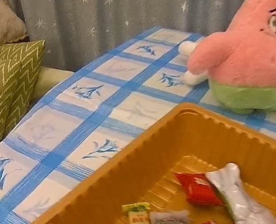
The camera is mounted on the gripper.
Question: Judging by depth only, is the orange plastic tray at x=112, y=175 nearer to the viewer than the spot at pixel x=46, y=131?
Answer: Yes

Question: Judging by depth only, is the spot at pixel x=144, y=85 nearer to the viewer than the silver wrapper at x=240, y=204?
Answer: No

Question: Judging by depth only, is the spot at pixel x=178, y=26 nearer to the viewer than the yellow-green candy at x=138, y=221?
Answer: No

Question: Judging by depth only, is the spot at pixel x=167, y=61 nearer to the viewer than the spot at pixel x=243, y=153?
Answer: No

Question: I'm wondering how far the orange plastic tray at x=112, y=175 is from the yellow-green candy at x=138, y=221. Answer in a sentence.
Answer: From the yellow-green candy at x=138, y=221 to the orange plastic tray at x=112, y=175 it is 0.057 meters.

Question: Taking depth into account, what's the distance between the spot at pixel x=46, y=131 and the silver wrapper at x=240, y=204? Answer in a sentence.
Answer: The direct distance between the spot at pixel x=46, y=131 and the silver wrapper at x=240, y=204 works out to 0.315 meters.

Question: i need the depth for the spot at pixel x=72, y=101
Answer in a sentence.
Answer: Along the camera's viewing axis, the spot at pixel x=72, y=101 is 0.547 meters out.

